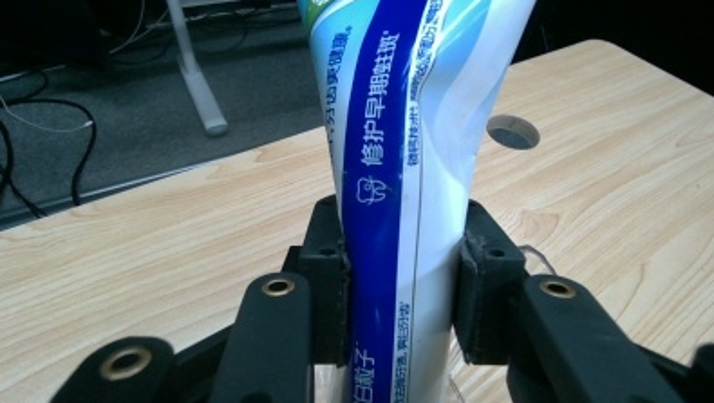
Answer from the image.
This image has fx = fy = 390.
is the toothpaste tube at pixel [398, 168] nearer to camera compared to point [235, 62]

yes

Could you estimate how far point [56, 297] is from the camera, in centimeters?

roughly 22.9 centimeters

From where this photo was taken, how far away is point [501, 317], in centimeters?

roughly 7.8 centimeters

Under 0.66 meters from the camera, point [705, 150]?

yes

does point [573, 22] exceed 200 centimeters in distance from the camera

no

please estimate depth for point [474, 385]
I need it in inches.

roughly 8.2 inches

